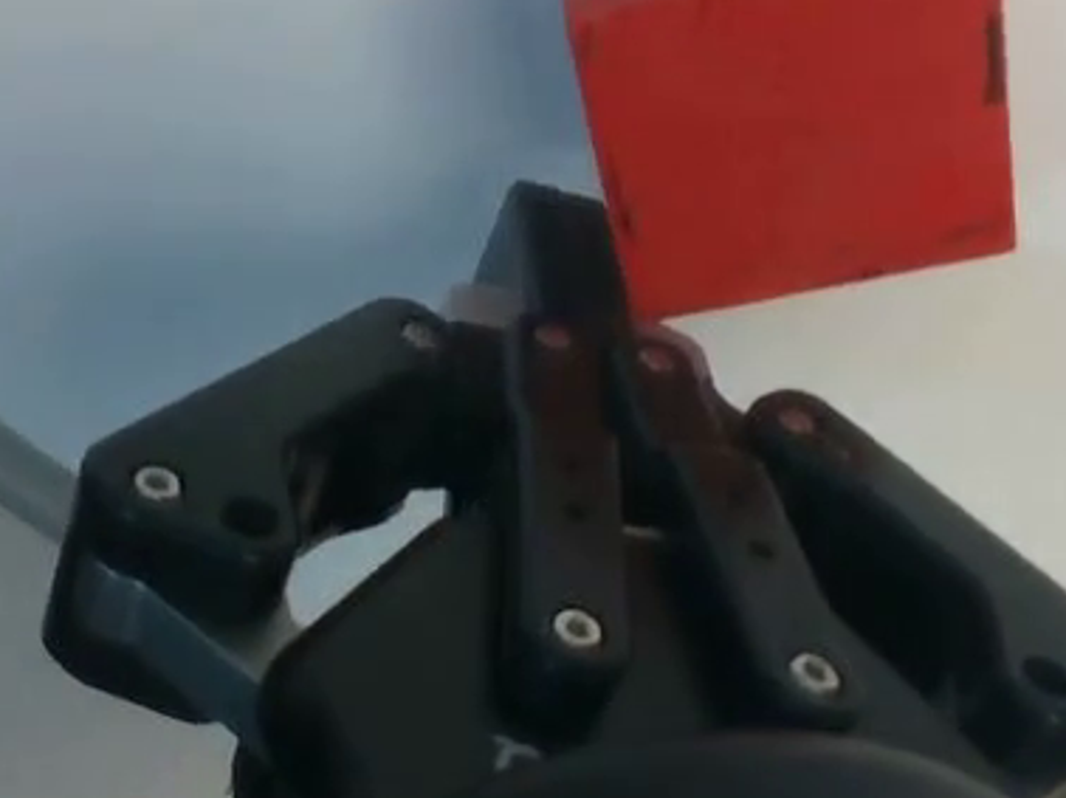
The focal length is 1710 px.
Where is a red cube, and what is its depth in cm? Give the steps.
Pixel: (785, 43)
Edge pixels: (578, 78), (1003, 3)
Size in the image = √((1003 - 578)² + (78 - 3)²) = 432 px
True size ≈ 4.6 cm
Depth = focal length × true size / size in the image = 1710 × 4.6 / 432 = 18.2 cm
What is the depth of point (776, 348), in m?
0.309
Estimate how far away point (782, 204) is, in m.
0.209
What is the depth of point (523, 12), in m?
0.267
